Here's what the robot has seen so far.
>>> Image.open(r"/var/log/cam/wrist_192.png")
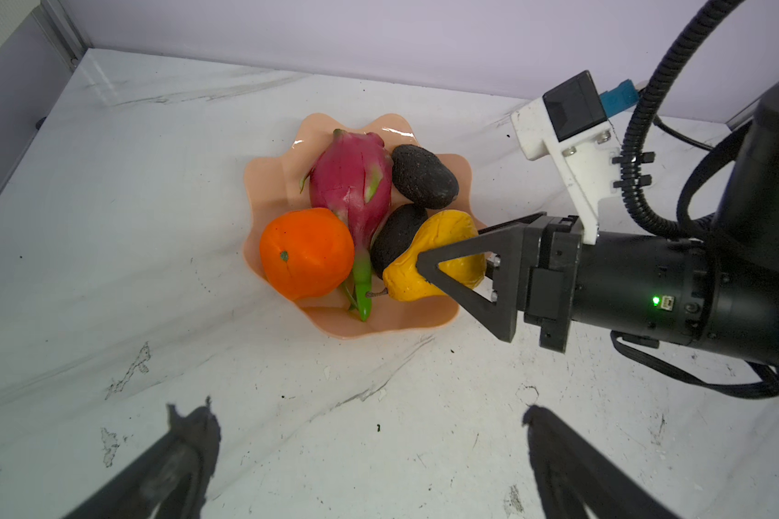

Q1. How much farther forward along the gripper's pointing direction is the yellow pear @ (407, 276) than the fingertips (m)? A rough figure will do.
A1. 0.14

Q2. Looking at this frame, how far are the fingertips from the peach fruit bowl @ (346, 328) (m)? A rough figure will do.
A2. 0.17

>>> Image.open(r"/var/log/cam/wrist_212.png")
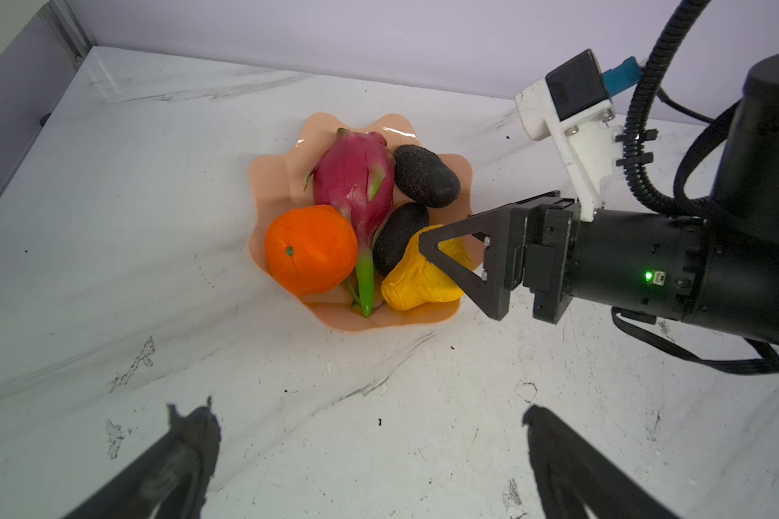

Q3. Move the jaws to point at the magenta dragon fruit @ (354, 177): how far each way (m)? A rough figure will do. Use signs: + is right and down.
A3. (-0.02, -0.01)

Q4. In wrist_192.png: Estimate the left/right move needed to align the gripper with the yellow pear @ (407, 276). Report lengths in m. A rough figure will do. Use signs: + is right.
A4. 0.02

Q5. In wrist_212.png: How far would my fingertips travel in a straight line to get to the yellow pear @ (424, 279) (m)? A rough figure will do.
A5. 0.15

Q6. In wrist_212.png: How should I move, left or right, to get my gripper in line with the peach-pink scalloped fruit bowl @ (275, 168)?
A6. left

